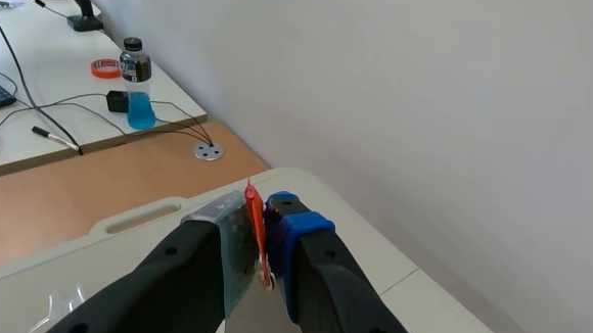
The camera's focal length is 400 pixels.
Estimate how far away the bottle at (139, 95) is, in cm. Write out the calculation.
Real span ≈ 22.2 cm
Edges: (133, 38), (143, 129)
Span in pixels = sqrt((143 - 133)^2 + (129 - 38)^2) = 92 px
Depth = focal length * real span / span in pixels = 400 * 22.2 / 92 = 96.5 cm
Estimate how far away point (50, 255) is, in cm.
46.3
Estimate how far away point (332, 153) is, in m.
0.803
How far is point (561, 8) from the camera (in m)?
0.433
